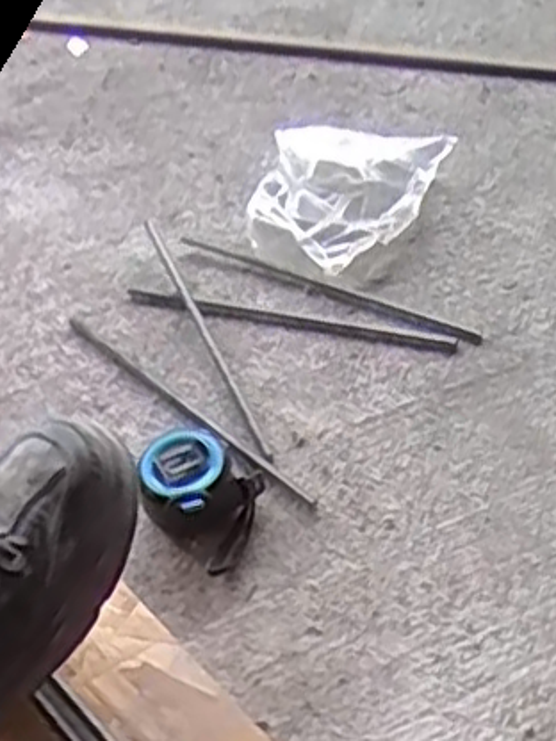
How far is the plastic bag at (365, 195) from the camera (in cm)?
86.7
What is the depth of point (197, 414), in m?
0.704
